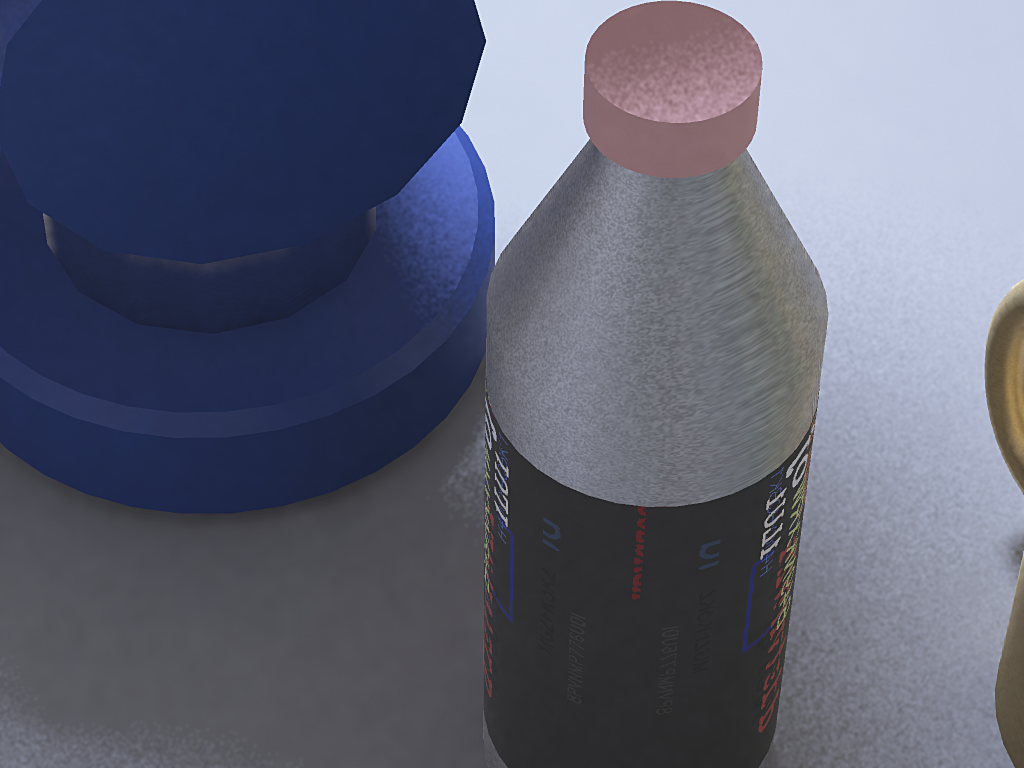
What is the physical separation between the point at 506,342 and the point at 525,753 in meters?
0.117

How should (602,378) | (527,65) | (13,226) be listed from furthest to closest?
1. (527,65)
2. (13,226)
3. (602,378)

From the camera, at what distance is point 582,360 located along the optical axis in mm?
555

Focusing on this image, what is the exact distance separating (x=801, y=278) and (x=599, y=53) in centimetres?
6.2

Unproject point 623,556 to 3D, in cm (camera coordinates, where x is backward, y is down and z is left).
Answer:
(-58.4, 3.2, -2.1)

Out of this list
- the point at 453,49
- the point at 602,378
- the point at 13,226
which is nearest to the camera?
the point at 602,378

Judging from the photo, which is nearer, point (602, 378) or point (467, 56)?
point (602, 378)

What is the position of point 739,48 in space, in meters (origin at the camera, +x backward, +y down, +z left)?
(-0.533, -0.057, -0.039)

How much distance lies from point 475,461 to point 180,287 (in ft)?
0.272

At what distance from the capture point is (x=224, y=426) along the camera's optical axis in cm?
69.8

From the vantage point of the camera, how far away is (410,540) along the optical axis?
719mm

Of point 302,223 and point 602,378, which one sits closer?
point 602,378

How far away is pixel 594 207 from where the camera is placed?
54.6 cm

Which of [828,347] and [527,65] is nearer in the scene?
[828,347]

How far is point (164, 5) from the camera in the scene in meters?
0.614

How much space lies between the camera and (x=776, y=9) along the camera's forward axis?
83.8cm

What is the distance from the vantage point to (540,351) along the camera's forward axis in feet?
1.839

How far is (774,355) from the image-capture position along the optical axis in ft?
1.834

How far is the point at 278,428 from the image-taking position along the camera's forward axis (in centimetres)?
70.0

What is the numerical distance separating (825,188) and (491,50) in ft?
0.322

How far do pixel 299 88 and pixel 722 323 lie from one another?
13.1cm

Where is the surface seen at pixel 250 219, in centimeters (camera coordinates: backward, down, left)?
(-66.5, -3.5, 5.5)

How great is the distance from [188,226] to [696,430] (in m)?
0.151
